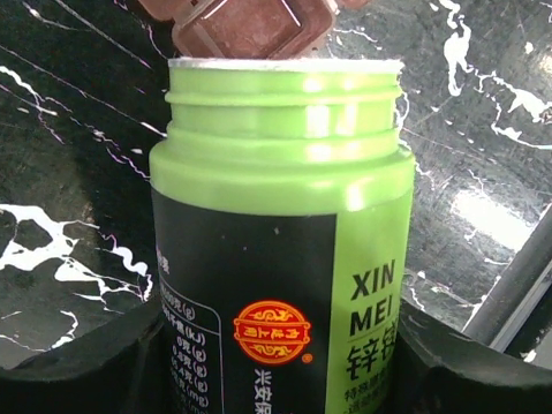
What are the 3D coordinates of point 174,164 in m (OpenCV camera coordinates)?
(-0.016, -0.007, 0.072)

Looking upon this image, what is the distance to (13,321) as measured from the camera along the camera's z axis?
0.146 m

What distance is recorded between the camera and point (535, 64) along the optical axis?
163mm

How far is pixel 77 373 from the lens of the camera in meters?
0.062

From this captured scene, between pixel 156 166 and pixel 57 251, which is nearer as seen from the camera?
pixel 156 166

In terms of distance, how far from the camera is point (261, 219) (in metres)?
0.066

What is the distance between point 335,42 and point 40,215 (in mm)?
107

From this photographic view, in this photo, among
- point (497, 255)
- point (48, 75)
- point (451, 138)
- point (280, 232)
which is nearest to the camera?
point (280, 232)

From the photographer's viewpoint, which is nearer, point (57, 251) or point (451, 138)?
point (57, 251)

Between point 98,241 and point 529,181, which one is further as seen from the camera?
point 529,181

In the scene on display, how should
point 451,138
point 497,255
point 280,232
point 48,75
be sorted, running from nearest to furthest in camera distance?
point 280,232, point 48,75, point 451,138, point 497,255

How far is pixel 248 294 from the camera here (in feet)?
0.234

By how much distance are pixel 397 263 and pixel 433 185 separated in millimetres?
99

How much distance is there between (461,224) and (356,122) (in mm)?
126

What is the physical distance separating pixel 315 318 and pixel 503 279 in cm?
15.2

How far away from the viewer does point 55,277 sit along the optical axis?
0.145 m

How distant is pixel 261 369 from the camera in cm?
7.5

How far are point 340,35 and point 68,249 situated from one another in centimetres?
11.0

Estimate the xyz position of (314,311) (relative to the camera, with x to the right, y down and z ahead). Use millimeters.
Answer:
(6, 17, 72)

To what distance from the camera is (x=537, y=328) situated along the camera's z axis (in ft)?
0.685

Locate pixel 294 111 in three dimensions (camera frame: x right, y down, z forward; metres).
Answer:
(0.003, -0.014, 0.066)

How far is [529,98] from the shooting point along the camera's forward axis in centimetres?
16.7

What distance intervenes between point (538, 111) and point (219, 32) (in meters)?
0.124
